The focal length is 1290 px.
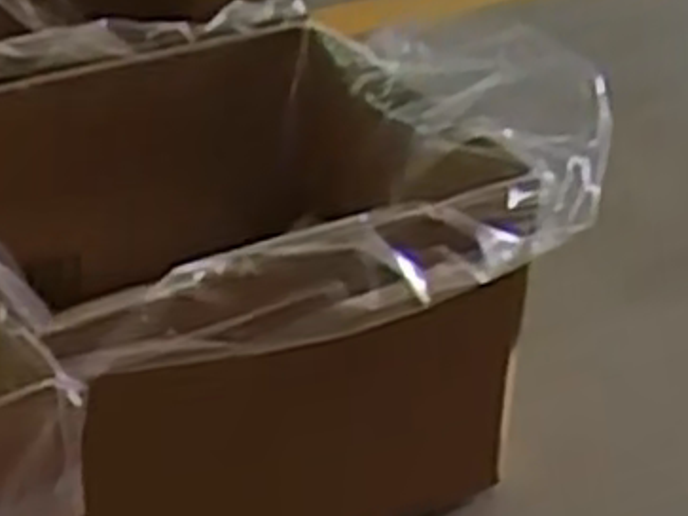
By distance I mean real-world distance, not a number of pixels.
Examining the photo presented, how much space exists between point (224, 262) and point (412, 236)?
132 millimetres

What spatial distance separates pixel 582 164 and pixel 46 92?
1.411 feet

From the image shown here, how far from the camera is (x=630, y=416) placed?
116.9 centimetres

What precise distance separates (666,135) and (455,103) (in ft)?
2.069

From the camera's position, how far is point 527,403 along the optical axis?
1.172 meters

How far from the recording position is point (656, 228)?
138.8 cm

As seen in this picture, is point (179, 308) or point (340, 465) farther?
point (340, 465)

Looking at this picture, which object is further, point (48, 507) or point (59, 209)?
point (59, 209)

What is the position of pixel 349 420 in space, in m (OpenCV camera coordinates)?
(0.004, 0.119, 0.940)

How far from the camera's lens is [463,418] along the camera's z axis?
39.36 inches

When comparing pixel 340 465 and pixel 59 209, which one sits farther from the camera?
pixel 59 209

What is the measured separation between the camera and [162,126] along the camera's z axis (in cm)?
108.4

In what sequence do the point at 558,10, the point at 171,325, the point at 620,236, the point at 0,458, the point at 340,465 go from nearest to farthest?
1. the point at 0,458
2. the point at 171,325
3. the point at 340,465
4. the point at 620,236
5. the point at 558,10

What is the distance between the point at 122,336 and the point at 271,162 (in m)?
0.360

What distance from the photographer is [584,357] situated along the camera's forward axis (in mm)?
1234

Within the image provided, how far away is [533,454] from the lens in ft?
3.721

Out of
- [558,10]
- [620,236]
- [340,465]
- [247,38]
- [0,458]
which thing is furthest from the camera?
[558,10]

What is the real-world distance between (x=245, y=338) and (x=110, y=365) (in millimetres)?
85

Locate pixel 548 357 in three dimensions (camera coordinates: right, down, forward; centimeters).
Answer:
(19.7, 9.6, 123.2)

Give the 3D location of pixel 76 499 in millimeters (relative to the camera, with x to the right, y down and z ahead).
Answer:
(-162, 147, 778)

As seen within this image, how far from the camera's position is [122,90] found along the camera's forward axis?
106.3 cm

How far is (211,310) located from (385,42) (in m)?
0.328

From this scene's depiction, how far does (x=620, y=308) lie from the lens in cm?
129.3
